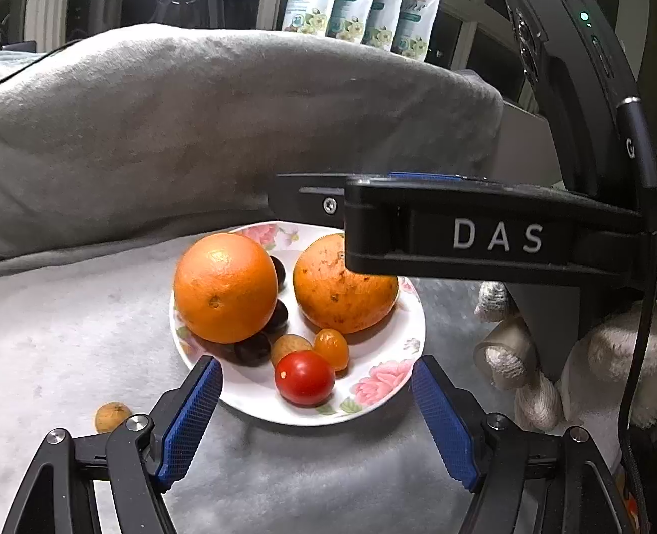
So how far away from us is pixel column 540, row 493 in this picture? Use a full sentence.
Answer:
The estimated depth of pixel column 540, row 493 from the camera is 0.139 meters.
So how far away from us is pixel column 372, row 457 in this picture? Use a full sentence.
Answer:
The estimated depth of pixel column 372, row 457 from the camera is 0.158 meters.
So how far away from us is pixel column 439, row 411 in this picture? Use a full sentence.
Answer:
The estimated depth of pixel column 439, row 411 from the camera is 0.087 meters.
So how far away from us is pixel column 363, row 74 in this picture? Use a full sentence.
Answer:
The estimated depth of pixel column 363, row 74 from the camera is 0.260 meters.
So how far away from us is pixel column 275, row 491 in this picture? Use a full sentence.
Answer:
The estimated depth of pixel column 275, row 491 from the camera is 0.135 meters.
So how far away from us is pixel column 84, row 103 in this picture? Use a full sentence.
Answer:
The estimated depth of pixel column 84, row 103 from the camera is 0.153 meters.
